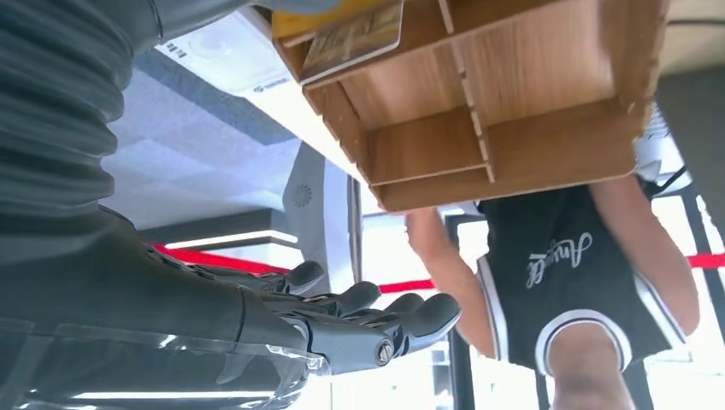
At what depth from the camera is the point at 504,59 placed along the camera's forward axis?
252 mm

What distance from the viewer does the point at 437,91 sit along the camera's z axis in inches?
11.05

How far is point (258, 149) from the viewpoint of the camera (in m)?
2.281

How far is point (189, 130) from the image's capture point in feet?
6.579

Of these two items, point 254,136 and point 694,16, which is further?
point 254,136

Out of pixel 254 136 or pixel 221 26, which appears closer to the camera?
pixel 221 26

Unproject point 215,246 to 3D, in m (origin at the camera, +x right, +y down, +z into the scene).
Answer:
(-1.457, 0.364, 3.680)

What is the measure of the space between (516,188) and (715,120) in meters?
0.523

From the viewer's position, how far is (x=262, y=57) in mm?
280

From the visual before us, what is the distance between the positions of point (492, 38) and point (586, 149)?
0.103 meters

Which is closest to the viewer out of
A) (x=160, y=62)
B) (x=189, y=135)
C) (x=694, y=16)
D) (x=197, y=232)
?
(x=694, y=16)

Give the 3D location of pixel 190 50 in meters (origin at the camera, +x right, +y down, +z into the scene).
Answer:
(-0.126, -0.117, 0.269)

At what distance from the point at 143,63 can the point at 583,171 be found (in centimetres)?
166.1

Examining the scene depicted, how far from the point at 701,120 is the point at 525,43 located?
529 millimetres

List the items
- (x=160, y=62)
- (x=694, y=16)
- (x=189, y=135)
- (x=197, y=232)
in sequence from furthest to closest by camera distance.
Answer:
(x=197, y=232)
(x=189, y=135)
(x=160, y=62)
(x=694, y=16)

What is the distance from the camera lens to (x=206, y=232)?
12.321 feet

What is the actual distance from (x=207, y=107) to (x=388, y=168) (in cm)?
173.0

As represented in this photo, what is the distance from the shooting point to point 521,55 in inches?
9.80

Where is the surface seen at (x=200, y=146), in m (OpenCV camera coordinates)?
(-0.972, -0.385, 2.216)

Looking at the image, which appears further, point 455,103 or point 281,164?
point 281,164

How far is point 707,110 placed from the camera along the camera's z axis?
0.563 meters

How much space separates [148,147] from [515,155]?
7.851 feet

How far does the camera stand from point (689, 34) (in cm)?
45.7
